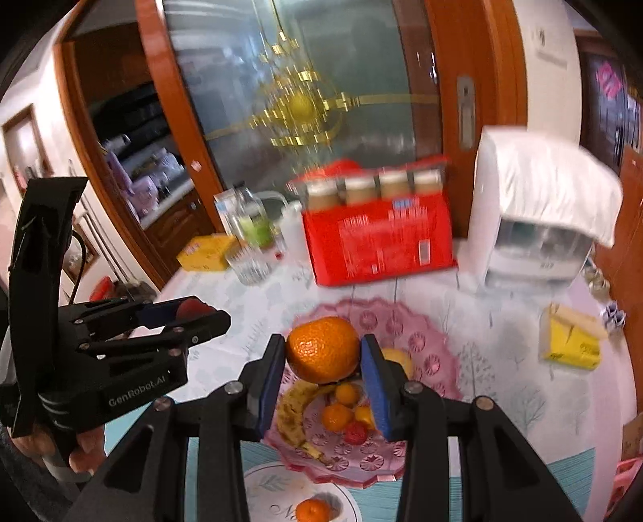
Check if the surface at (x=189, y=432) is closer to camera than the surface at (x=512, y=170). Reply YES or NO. YES.
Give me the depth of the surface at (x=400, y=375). 0.088 metres.
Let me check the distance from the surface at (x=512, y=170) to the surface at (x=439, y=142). 0.242 metres.
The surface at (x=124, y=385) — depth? 0.071 metres.
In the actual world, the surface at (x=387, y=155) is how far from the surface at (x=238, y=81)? 0.410 metres.
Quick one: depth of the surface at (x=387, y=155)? 0.500 metres.
